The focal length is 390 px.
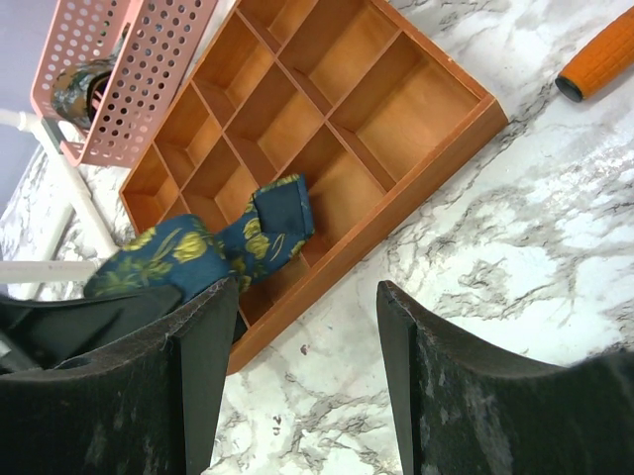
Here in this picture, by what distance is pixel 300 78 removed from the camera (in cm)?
34.3

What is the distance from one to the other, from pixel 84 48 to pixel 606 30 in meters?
0.626

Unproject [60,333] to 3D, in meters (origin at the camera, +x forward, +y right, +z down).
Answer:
(0.226, -0.153, 0.055)

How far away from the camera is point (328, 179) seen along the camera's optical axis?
351mm

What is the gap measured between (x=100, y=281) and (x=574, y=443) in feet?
0.865

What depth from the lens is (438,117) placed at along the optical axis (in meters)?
0.296

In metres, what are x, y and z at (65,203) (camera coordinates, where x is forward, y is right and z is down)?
(0.616, -0.408, -0.059)

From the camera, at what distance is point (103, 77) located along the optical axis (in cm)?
49.1

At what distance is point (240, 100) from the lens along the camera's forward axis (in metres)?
0.417

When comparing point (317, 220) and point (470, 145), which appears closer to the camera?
point (470, 145)

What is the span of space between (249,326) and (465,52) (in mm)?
282

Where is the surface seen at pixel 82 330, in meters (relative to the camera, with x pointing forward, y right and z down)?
(0.227, -0.141, 0.053)

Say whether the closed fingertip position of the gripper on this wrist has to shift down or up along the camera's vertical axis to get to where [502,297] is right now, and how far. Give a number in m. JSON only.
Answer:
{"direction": "down", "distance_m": 0.020}

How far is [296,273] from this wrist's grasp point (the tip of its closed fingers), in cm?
22.1

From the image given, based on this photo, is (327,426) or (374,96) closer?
(374,96)

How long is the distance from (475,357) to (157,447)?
2.61 inches

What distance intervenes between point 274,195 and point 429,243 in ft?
0.426

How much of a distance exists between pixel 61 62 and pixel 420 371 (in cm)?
66.5

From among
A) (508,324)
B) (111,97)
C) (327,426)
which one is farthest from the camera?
(111,97)

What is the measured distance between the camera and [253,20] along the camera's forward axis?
0.370 m

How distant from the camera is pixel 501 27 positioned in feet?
0.907

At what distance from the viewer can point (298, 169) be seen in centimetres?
33.8

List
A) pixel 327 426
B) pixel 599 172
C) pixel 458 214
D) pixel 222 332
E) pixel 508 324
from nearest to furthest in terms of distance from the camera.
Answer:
pixel 222 332
pixel 599 172
pixel 508 324
pixel 458 214
pixel 327 426

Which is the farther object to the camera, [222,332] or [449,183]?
[449,183]

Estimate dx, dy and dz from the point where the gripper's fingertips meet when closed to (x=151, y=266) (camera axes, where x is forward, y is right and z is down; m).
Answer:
(0.091, -0.099, -0.003)

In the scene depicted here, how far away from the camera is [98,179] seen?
0.597 m

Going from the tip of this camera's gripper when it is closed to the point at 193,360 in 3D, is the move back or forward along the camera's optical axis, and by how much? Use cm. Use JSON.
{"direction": "back", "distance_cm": 4.9}
